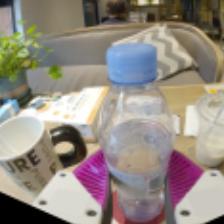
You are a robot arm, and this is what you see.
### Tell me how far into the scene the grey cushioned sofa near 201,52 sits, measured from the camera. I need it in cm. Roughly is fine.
97 cm

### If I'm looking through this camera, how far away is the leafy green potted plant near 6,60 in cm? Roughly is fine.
44 cm

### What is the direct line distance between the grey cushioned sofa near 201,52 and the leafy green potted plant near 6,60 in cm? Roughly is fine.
113 cm

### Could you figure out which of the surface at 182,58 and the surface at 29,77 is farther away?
the surface at 29,77

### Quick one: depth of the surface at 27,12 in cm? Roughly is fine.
157 cm

